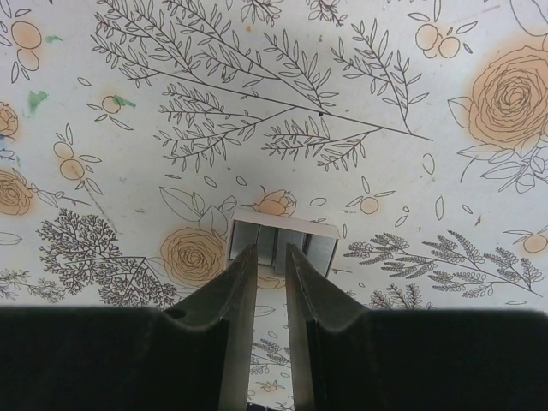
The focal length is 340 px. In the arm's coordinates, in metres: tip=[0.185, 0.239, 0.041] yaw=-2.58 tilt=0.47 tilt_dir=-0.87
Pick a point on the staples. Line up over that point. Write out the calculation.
Staples: at (274, 235)
Spot straight below the gripper: (274, 231)
Gap right in the picture ≈ 0.000 m
Gap up in the picture ≈ -0.004 m
Picture right, in the arm's axes = (cos(yaw), sin(yaw)) = (cos(-2.58), sin(-2.58)) = (-0.846, -0.533)
Picture up, in the arm's axes = (-sin(yaw), cos(yaw)) = (0.533, -0.846)
Move = gap right × picture right + gap up × picture up = 0.000 × (-0.846, -0.533) + (-0.004) × (0.533, -0.846) = (-0.002, 0.003) m
Goal = tip + move = (0.185, 0.239) + (-0.002, 0.003) = (0.183, 0.242) m
Length of the move = √((-0.002)² + 0.003²) = 0.004 m
Already lined up (within 0.02 m)? 0.004 < 0.02, so yes
